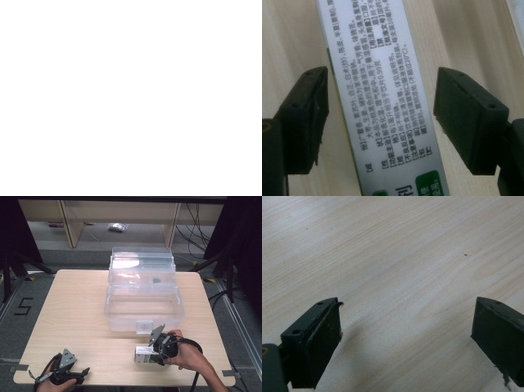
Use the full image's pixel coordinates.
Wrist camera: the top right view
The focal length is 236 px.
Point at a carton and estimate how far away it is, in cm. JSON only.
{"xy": [364, 3], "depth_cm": 7.5}
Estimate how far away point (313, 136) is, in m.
0.075
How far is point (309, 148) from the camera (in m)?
0.071
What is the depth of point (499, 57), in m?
0.176
